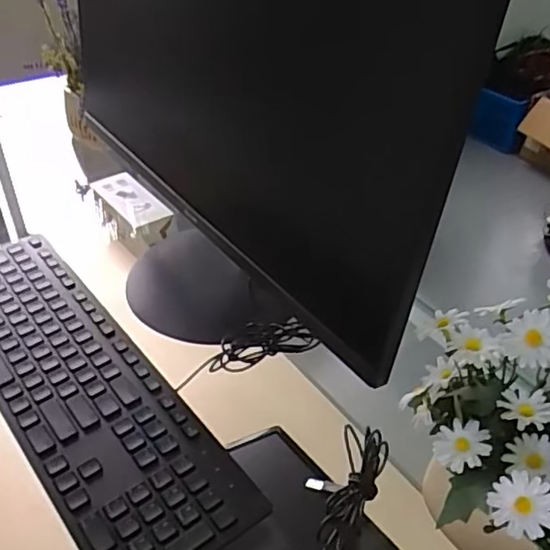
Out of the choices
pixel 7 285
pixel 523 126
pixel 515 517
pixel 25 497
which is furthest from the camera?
pixel 523 126

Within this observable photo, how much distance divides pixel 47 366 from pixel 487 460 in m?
0.38

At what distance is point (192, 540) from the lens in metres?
0.41

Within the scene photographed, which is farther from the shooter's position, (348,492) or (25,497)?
(25,497)

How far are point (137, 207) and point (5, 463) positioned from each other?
523 mm

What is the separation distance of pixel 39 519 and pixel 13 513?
0.140 feet

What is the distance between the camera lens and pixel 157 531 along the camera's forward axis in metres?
0.42

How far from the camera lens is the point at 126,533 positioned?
1.365ft

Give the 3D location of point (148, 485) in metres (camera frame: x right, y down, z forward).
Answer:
(-0.097, 0.161, 0.447)

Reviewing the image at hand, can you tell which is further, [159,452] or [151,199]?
[151,199]

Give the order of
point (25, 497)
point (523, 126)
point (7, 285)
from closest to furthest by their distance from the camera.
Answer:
1. point (7, 285)
2. point (25, 497)
3. point (523, 126)

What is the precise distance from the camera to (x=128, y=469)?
459mm

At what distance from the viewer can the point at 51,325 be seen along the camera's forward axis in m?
0.58

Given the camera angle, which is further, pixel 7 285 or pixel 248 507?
pixel 7 285

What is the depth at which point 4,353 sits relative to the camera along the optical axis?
55.3 centimetres

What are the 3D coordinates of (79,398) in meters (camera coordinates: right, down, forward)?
(-0.167, 0.107, 0.511)

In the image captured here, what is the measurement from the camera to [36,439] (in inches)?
19.03

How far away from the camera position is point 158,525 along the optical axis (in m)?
0.42

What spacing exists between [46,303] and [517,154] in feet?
8.45

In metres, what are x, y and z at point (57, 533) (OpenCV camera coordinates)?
(-0.277, 0.330, 0.745)

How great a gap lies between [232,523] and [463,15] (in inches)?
28.28

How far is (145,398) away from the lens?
510 millimetres

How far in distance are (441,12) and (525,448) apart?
0.63m
